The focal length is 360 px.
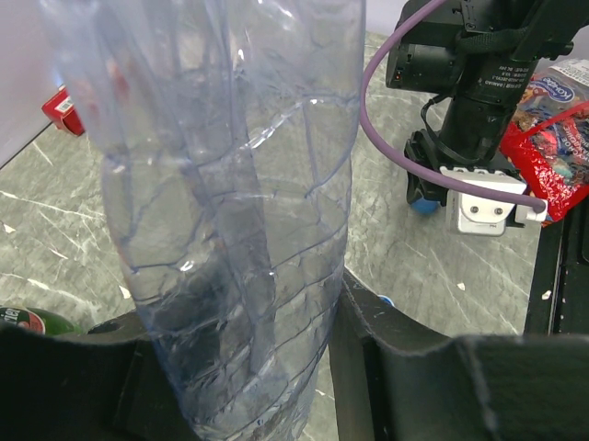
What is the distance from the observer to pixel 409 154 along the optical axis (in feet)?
1.300

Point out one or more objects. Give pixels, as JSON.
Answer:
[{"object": "clear bottle", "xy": [230, 184]}]

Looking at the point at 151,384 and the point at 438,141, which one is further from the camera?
the point at 438,141

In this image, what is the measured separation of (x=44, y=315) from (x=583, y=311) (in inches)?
21.40

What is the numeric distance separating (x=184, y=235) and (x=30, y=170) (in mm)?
574

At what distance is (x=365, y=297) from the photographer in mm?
100

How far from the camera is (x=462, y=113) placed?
32.0cm

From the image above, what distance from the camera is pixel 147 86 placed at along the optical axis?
0.182ft

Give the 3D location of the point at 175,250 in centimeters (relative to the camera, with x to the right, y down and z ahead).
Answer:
(-2.2, 0.5, 6.7)

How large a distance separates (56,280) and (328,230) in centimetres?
44.7

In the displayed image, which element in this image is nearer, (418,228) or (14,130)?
(418,228)

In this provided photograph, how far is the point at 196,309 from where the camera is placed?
0.244 feet

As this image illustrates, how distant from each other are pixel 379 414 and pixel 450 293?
0.383m

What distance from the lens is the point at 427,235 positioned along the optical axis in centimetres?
44.6

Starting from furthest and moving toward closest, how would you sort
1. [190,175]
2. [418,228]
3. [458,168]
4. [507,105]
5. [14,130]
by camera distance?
[14,130]
[418,228]
[458,168]
[507,105]
[190,175]

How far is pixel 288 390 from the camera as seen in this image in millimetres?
105

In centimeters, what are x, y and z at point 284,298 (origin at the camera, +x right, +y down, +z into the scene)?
(-0.2, 1.9, 9.2)

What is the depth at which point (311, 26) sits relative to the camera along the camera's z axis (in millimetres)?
68
